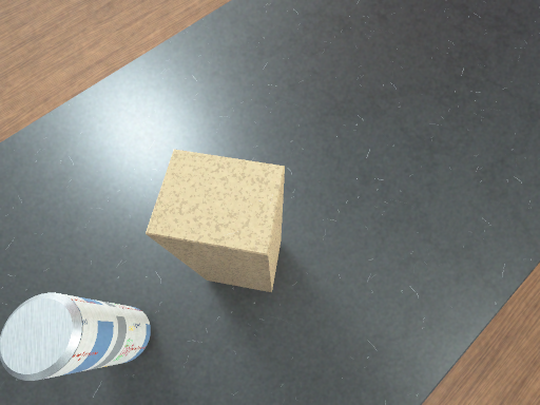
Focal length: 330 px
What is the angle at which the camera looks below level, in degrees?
68°
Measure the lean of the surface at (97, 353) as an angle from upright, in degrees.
0°
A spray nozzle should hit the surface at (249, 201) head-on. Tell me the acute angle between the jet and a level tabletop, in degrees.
90°
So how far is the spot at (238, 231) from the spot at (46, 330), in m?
0.144m
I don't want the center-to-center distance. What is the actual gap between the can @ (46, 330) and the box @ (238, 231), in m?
0.069m
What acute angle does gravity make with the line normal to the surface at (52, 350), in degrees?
0°
